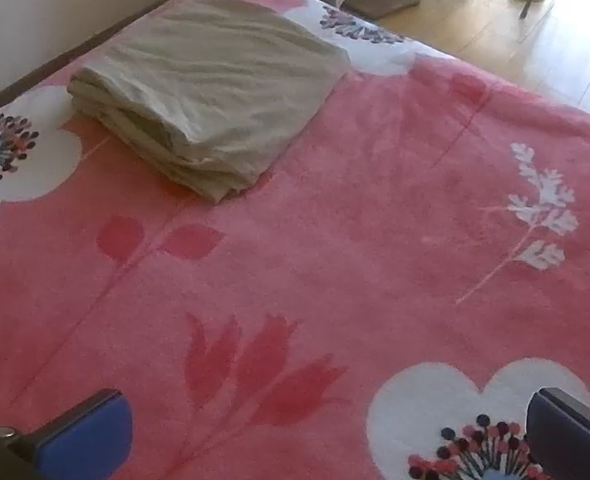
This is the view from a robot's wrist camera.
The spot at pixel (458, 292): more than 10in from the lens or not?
yes
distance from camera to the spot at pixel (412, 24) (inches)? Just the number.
71.3
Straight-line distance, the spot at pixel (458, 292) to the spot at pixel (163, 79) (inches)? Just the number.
14.0
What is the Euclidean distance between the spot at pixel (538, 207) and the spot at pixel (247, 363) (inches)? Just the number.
12.7
